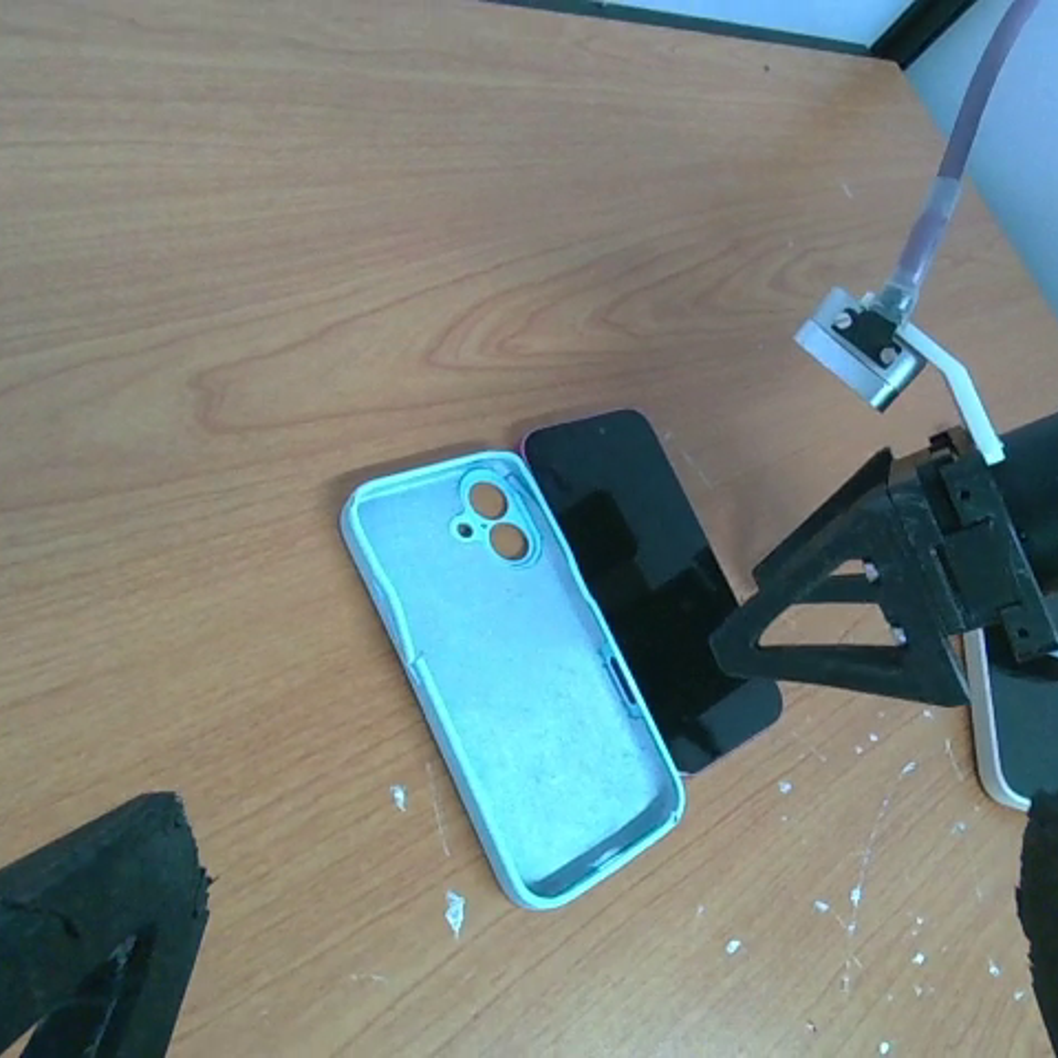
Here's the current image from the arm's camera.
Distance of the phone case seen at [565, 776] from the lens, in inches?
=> 11.6in
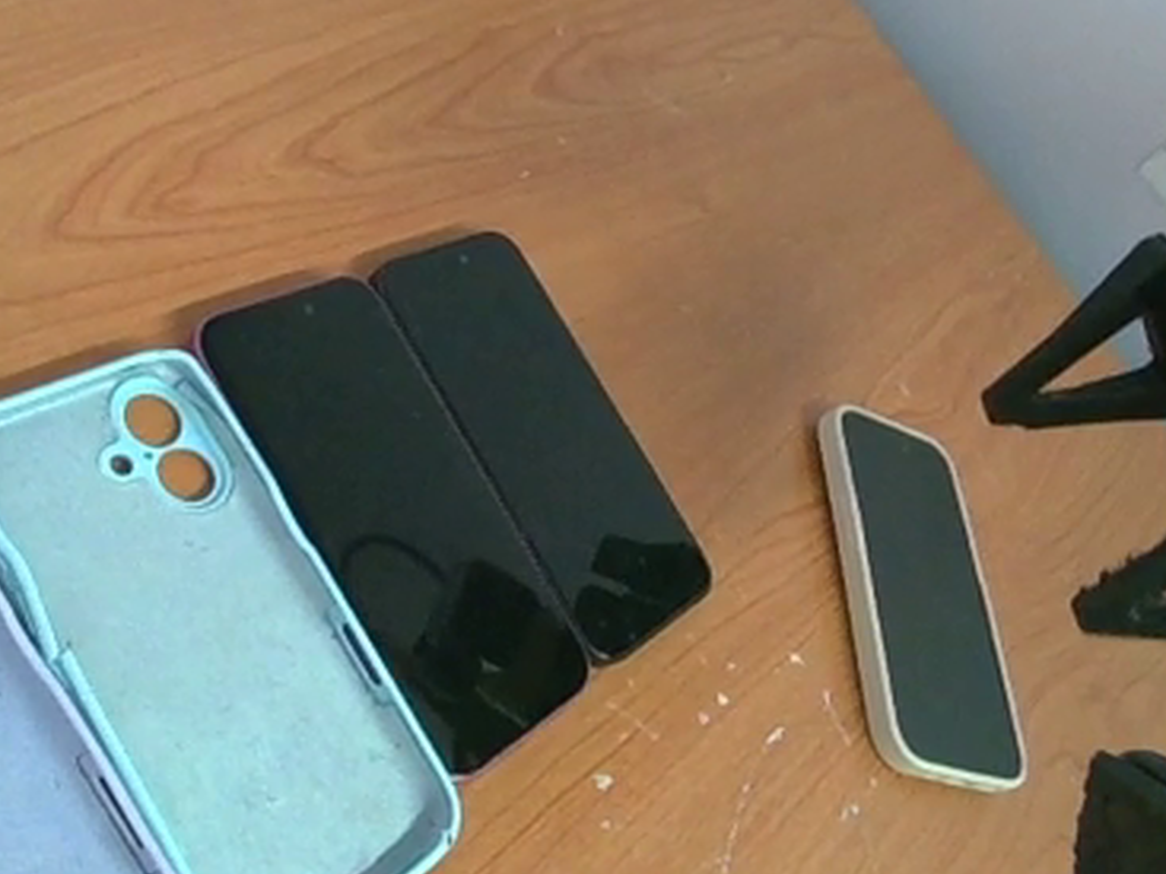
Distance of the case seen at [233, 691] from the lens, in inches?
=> 12.1in
